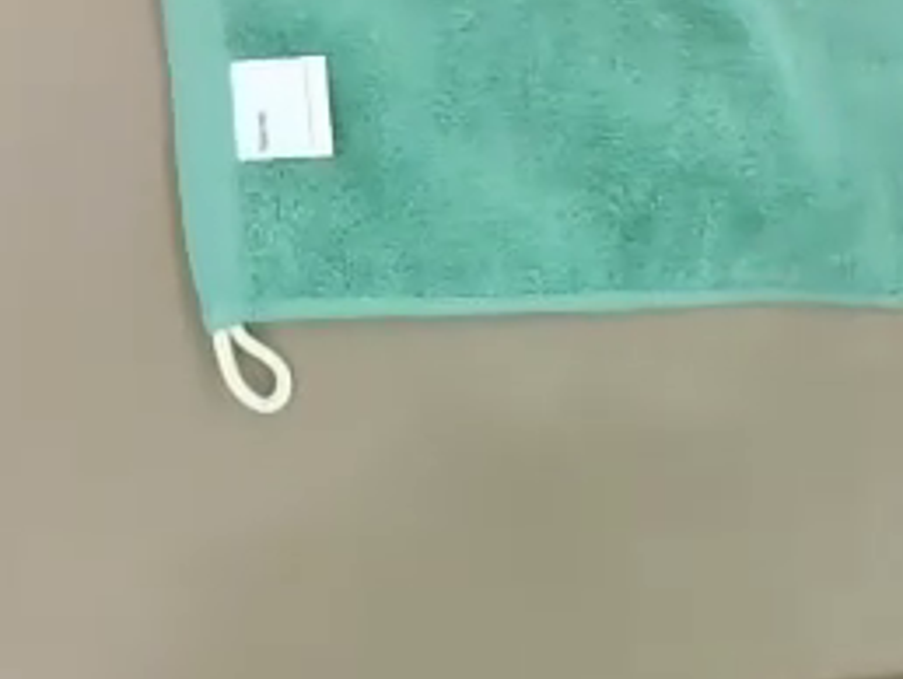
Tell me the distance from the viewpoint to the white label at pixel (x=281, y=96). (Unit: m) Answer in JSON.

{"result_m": 0.381}

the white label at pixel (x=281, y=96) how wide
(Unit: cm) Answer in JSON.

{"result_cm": 2.9}

